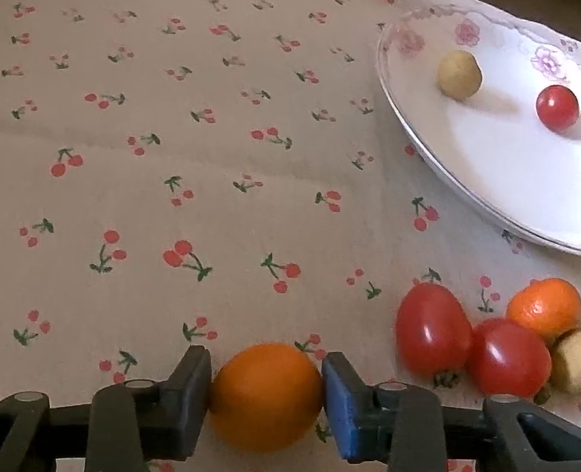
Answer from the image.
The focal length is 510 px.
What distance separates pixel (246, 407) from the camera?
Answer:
approximately 13.5 cm
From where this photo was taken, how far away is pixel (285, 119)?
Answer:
approximately 24.8 cm
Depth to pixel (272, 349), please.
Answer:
approximately 14.6 cm
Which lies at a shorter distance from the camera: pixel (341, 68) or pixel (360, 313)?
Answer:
pixel (360, 313)
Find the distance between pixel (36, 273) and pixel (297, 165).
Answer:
approximately 12.2 cm
